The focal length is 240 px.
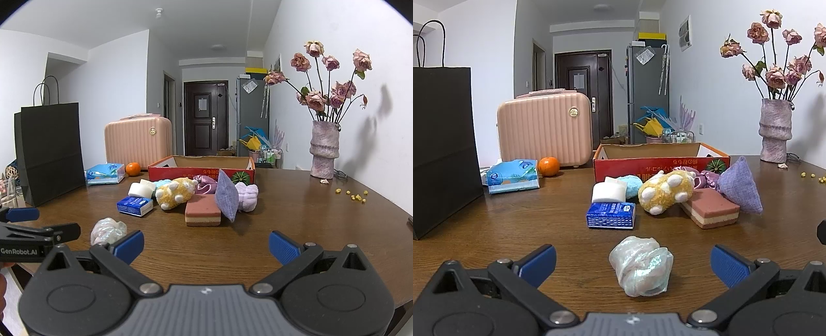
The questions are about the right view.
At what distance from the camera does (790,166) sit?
2.390 feet

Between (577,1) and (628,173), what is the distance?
3860mm

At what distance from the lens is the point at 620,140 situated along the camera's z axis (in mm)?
4602

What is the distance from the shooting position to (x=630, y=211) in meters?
0.382

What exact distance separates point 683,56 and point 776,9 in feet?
5.520

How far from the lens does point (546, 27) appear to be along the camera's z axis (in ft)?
12.859

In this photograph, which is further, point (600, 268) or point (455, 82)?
point (455, 82)

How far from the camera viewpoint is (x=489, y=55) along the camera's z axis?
252.8 centimetres

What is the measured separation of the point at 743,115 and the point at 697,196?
4.059ft

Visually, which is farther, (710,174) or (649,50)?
(649,50)

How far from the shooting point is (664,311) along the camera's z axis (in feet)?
0.674

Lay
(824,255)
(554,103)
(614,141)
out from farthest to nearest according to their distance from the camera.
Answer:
1. (614,141)
2. (554,103)
3. (824,255)

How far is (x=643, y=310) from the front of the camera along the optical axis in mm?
212

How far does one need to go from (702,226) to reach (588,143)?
0.489m

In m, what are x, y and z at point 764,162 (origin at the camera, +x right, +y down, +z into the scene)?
(0.529, -0.029, 0.785)

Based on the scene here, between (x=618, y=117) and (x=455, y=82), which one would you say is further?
(x=618, y=117)

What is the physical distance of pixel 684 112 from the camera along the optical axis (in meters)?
2.591

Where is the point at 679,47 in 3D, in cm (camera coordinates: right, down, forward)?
(68.4, -143.8, 256.6)

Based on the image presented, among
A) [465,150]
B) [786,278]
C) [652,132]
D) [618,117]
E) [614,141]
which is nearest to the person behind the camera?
[786,278]

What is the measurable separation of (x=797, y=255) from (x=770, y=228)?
8.5 centimetres

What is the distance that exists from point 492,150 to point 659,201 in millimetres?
2985

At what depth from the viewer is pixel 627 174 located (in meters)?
0.559

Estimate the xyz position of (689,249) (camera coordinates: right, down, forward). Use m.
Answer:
(0.096, 0.112, 0.313)
